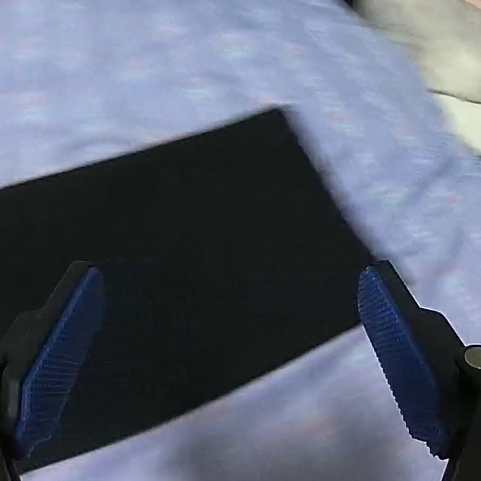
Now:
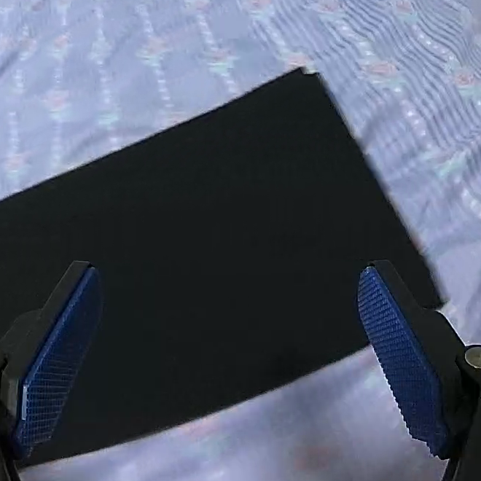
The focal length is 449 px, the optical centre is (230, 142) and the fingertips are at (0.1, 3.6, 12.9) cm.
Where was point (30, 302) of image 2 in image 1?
[17, 298]
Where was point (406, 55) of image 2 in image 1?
[357, 107]
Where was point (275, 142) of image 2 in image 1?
[254, 166]
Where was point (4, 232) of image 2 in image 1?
out of view
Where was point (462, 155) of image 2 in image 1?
[402, 190]
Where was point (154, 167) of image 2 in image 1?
[138, 179]
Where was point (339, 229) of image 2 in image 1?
[312, 241]
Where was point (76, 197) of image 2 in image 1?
[59, 199]
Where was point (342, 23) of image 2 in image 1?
[305, 73]
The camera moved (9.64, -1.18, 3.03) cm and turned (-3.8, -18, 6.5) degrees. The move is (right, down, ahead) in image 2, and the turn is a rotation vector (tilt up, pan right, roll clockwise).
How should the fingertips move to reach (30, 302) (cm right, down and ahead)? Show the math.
Same point in image 1: (17, 298)
Lens distortion: noticeable, but triangulation still works here
Corrected for the turn = (17, 298) rotated by (3.8, 18, -6.5) degrees = (189, 267)
Parallax in x = 189 - 30 = 159 px
Pixels from centre = 189 - 230 = -41 px
Depth = (focal length · move right - pixels from centre · move ahead) / parallax = (449 · 9.64 - (-41) · 3.03) / 159 = (4328.36 - (-124.23)) / 159 = 4452.59 / 159 = 28.0 cm
Right of the camera ≈ -14.1 cm
Down from the camera ≈ 11.3 cm
From the fingertips = (right, down, depth) - fingertips = (-14.1, 11.3, 28.0) - (0.1, 3.6, 12.9) = (-14.2, 7.7, 15.1) cm
Is that point where the fingertips would close? no
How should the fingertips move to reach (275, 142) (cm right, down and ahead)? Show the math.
Same point in image 1: (254, 166)
Lens distortion: small
Corrected for the turn = (254, 166) rotated by (3.8, 18, -6.5) degrees = (404, 125)
Parallax in x = 404 - 275 = 129 px
Pixels from centre = 404 - 230 = 174 px
Depth = (focal length · move right - pixels from centre · move ahead) / parallax = (449 · 9.64 - 174 · 3.03) / 129 = (4328.36 - 527.22) / 129 = 3801.14 / 129 = 29.5 cm
Right of the camera = (x - centre x) · depth / focal length = (275 - 230) · 29.5 / 449 = 3.0 cm
Down from the camera = (y - centre y) · depth / focal length = (142 - 142) · 29.5 / 449 = 0.0 cm
From the fingertips = (right, down, depth) - fingertips = (3.0, 0.0, 29.5) - (0.1, 3.6, 12.9) = (2.9, -3.6, 16.6) cm
Is that point where the fingertips would close? no
